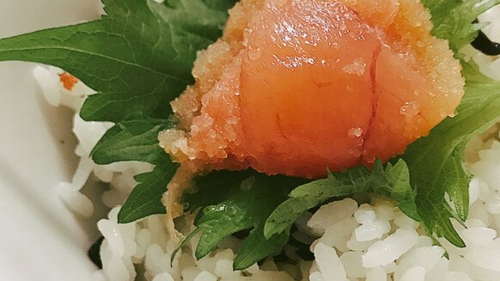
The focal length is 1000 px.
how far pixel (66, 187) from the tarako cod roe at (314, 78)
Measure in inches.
2.2 inches
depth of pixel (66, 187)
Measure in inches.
7.3 inches
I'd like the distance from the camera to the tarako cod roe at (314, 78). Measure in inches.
6.4 inches
